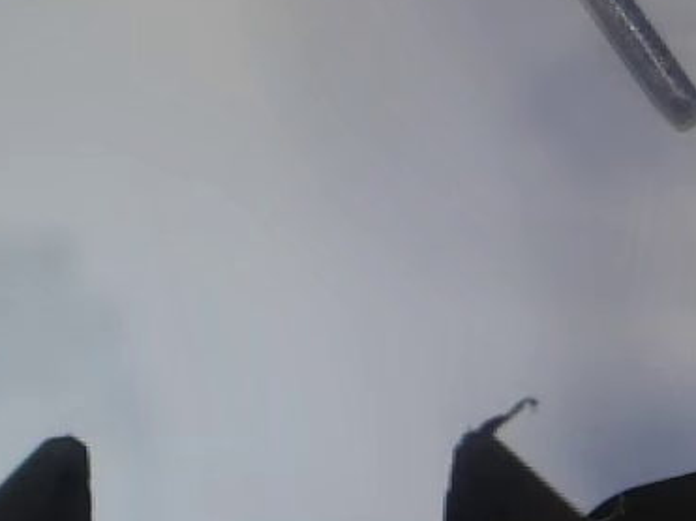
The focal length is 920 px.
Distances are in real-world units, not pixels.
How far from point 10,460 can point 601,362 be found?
0.811 feet

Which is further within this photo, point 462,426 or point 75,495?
point 462,426

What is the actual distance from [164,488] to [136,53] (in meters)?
0.19

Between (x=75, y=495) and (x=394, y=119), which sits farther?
(x=394, y=119)

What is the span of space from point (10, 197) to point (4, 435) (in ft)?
0.33

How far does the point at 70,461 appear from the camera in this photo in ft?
0.35

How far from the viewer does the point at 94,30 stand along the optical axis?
1.298 ft

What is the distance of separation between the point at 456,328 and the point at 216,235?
108 mm

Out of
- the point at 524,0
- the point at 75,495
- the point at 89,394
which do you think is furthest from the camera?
the point at 524,0

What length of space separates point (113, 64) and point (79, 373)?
13.5cm

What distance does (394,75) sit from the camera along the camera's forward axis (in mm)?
405

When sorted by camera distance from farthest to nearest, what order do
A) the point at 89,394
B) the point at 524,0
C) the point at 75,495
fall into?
the point at 524,0 > the point at 89,394 > the point at 75,495

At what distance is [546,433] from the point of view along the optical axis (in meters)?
0.39

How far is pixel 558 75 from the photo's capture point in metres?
0.41

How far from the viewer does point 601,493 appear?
0.39m

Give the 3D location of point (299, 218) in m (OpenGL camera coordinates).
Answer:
(-0.021, 0.018, -0.393)

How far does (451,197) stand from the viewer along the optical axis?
0.40 meters

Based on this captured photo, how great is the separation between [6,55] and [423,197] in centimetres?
19.1

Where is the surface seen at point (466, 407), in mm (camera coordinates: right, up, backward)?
(48, -61, -389)

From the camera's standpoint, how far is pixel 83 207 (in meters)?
0.39

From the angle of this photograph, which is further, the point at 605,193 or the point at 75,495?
the point at 605,193

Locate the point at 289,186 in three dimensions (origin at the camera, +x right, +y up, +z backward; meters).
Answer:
(-0.025, 0.032, -0.394)

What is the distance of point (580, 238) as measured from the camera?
40.3 cm
